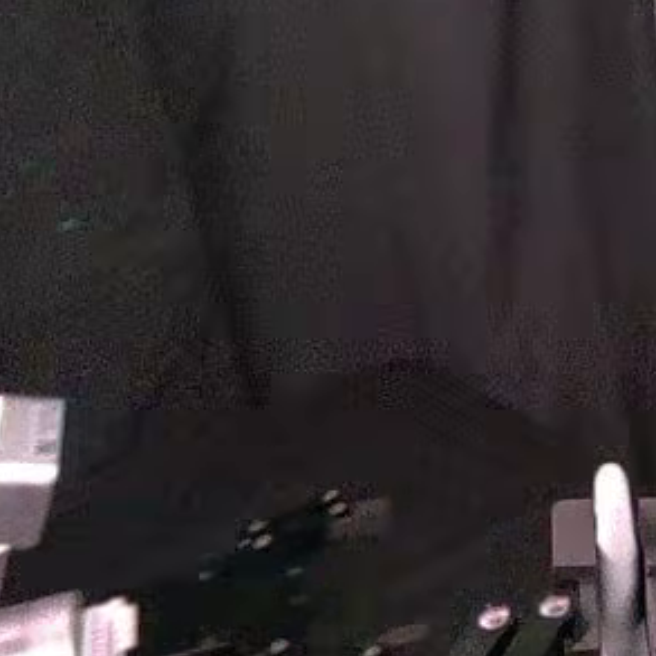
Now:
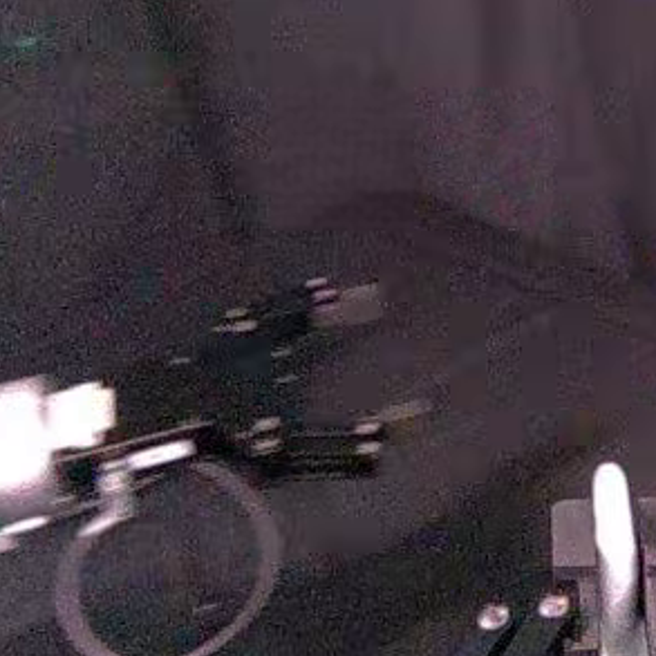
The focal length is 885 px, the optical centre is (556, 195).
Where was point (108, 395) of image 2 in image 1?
[133, 612]
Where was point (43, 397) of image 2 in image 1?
[76, 612]
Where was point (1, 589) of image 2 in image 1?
out of view
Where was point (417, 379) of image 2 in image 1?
[420, 573]
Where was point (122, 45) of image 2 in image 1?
[160, 224]
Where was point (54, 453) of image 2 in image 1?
out of view
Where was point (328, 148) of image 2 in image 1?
[343, 318]
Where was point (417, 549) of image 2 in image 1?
out of view
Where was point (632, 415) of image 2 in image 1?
hidden
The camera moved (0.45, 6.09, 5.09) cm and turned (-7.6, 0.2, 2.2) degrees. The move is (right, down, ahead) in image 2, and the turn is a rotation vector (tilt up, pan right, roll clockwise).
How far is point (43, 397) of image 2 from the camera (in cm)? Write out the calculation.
Same point in image 1: (76, 612)
Lens distortion: too large to triangulate
Depth ≈ 37.0 cm
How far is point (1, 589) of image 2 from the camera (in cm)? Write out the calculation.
Same point in image 1: out of view, so can't triangulate
Depth ≈ 46.6 cm
